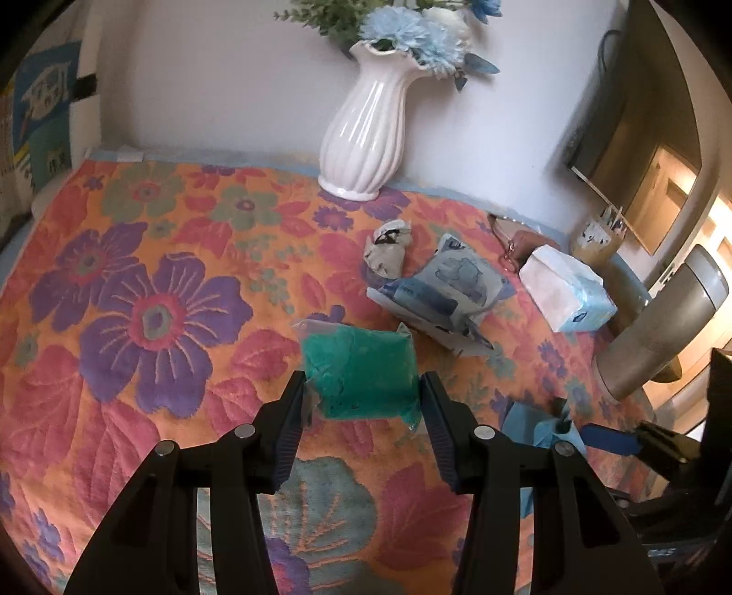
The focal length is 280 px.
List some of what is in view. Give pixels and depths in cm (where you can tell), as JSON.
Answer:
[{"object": "clear wrapper", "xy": [362, 375]}, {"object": "metal flask", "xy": [659, 339]}, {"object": "brown pouch", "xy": [522, 243], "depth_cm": 30.8}]

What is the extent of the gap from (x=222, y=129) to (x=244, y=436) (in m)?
0.38

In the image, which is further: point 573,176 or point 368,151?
point 573,176

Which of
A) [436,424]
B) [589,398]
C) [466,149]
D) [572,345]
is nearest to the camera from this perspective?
[436,424]

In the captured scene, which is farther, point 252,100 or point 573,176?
point 573,176

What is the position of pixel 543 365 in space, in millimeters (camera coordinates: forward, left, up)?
(212, -163, -53)

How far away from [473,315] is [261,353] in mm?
127

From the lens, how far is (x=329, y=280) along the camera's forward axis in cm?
19.9

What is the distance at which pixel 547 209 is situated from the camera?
0.54m

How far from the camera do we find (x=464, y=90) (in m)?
0.31

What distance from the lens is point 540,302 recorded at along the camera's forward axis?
267 mm

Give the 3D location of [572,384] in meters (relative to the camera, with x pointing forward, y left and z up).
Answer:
(0.209, -0.203, -0.076)

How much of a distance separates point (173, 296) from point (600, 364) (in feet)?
1.33

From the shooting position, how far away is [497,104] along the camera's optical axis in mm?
333

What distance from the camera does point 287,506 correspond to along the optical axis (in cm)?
9.7

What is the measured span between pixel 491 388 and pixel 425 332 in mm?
66

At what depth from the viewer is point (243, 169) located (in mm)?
268

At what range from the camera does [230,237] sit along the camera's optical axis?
196 mm
